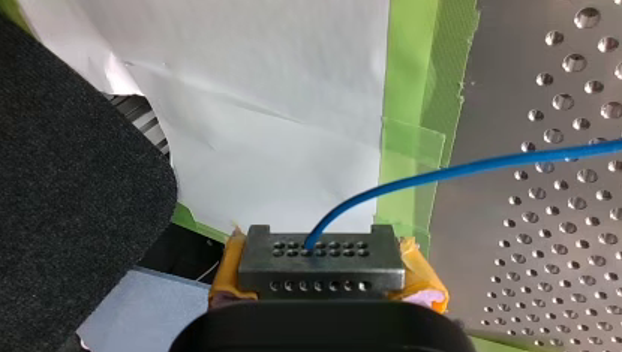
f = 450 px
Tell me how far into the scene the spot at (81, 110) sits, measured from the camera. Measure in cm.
44.4 cm
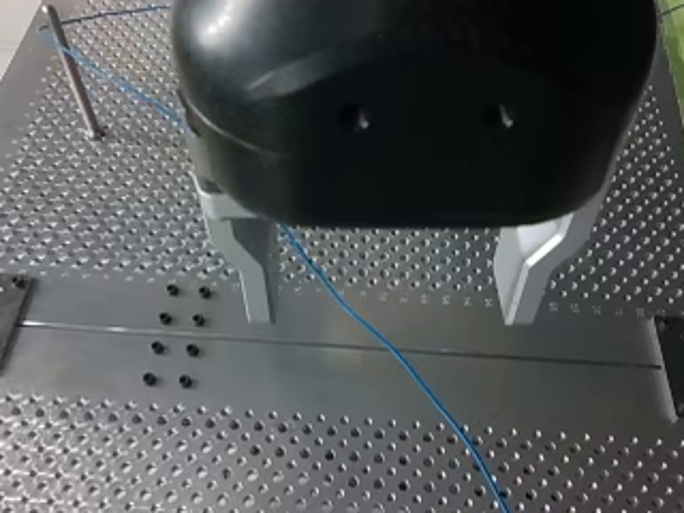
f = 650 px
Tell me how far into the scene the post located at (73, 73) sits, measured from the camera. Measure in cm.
64.8 cm
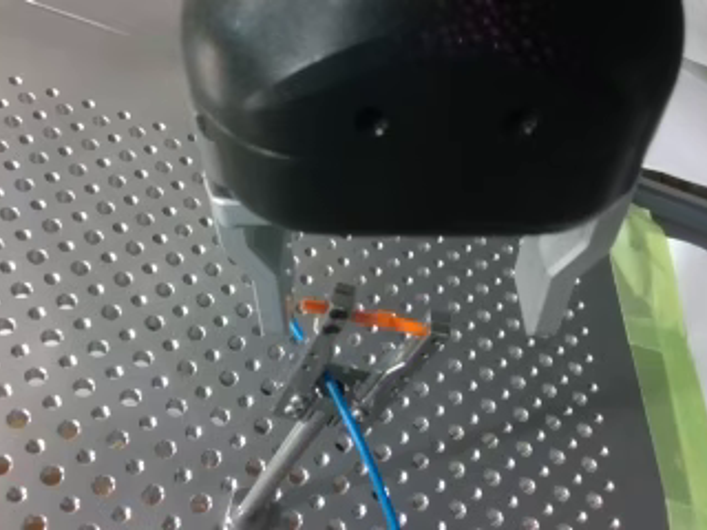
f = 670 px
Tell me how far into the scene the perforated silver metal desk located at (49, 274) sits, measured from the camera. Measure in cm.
32.0 cm
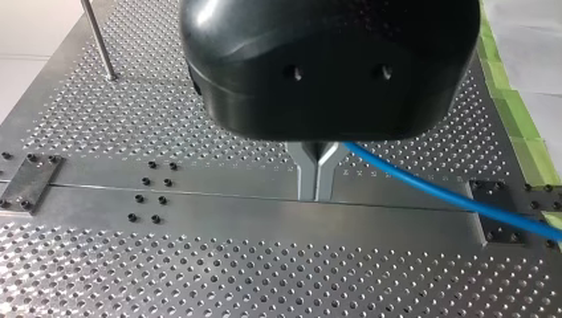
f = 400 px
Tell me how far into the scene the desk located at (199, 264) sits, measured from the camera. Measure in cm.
48.2 cm
